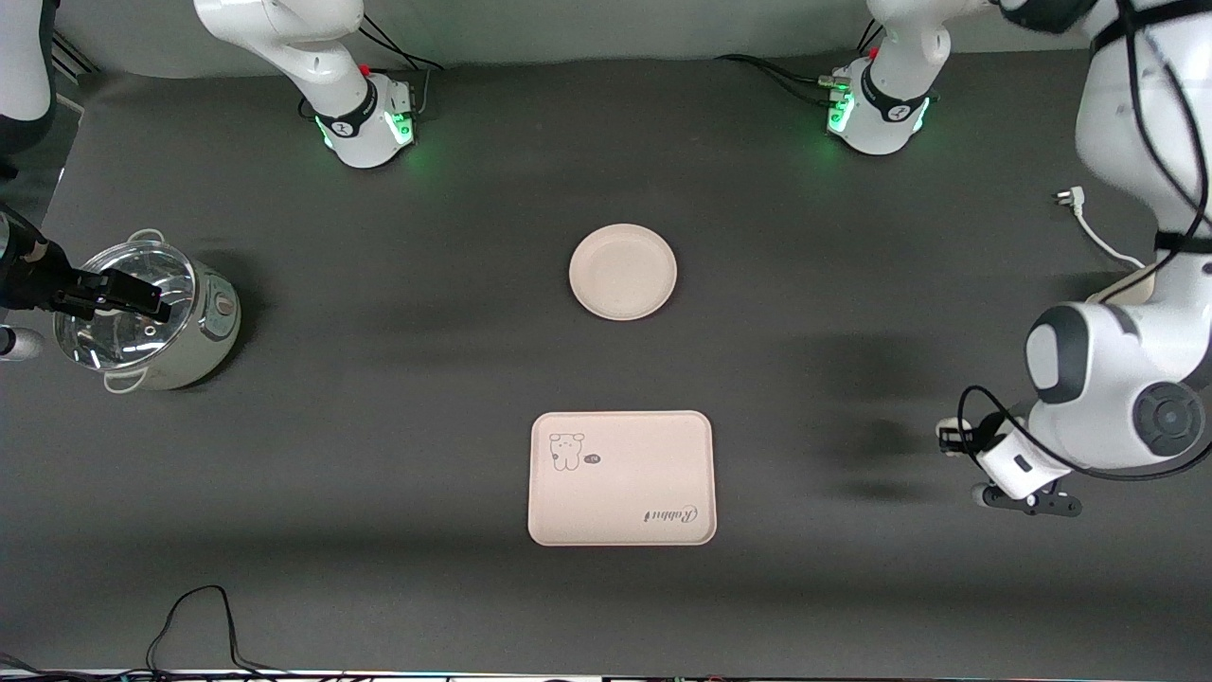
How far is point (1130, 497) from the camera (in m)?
0.98
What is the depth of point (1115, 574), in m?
0.94
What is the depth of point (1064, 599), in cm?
93.0
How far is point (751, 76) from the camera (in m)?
1.31
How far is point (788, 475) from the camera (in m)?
1.02
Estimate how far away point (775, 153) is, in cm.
123.8
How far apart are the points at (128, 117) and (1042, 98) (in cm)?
193.5
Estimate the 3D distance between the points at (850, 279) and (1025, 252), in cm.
32.8
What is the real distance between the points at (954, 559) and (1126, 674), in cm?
26.5
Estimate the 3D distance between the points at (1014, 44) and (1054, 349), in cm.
99.0
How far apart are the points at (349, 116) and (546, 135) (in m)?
0.37
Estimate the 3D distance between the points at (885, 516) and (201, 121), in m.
1.56
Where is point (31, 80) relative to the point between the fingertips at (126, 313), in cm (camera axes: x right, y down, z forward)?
11.7, -16.2, -24.2
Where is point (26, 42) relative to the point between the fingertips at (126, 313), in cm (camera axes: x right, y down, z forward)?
11.0, -19.3, -23.7
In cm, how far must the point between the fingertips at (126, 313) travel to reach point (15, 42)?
33.1
